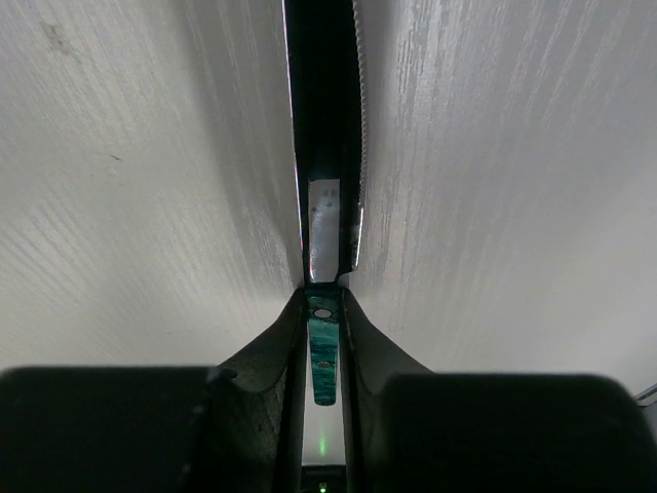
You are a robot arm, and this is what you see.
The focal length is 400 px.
1. What's the length of the vector from the knife blade at [326, 135] to the surface at [307, 82]? Answer in mm. A rough figure will do. Format: JSON
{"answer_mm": 12}
2. Estimate the distance from the camera to the knife blade at [326, 135]. Answer in mm. A rough figure will do. Format: JSON
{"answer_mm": 90}
3. Say the depth of the surface at [550, 141]. Answer in mm. A rough figure will do. Format: JSON
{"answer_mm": 98}
